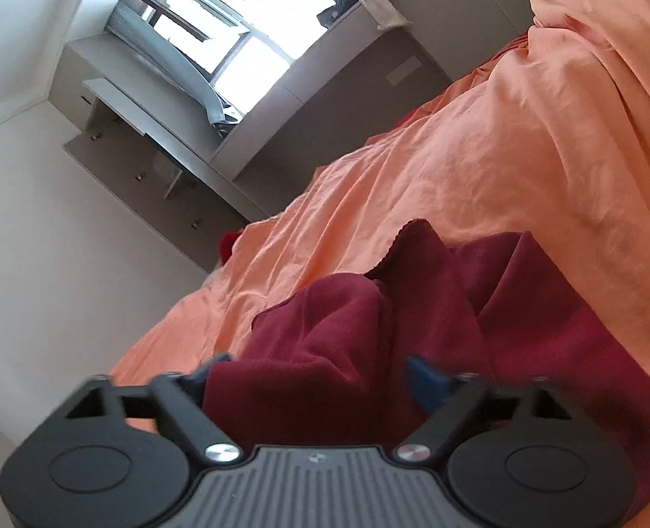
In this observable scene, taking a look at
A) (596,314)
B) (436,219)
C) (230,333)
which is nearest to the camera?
(596,314)

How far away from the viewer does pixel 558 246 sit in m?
0.16

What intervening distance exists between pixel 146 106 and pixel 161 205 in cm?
72.4

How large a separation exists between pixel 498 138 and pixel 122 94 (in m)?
2.17

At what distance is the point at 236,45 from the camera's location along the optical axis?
1.93 meters

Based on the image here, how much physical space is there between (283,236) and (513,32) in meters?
1.53

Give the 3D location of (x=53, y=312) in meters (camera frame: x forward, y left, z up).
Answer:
(1.276, 1.448, -0.240)

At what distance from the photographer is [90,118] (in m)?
1.72

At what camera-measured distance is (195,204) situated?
2.32m

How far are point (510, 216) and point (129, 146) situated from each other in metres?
2.61

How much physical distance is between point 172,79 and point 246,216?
1271mm

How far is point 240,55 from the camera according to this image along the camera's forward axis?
78.90 inches

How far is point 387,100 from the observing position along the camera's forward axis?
76.06 inches

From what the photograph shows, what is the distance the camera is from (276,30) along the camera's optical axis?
75.75 inches

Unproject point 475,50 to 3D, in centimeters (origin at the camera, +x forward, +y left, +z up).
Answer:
(119.8, -72.4, 103.4)

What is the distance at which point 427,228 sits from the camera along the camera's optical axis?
0.673 ft

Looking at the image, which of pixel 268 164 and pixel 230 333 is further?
pixel 268 164

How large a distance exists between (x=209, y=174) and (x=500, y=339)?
1902 millimetres

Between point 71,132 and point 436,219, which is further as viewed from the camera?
point 71,132

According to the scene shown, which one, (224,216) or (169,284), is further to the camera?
(224,216)

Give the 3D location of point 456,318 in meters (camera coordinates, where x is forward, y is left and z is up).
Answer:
(0.159, -0.069, -0.028)

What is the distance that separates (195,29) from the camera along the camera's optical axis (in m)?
1.40

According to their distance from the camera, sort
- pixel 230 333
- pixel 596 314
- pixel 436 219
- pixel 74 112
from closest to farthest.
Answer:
pixel 596 314, pixel 436 219, pixel 230 333, pixel 74 112
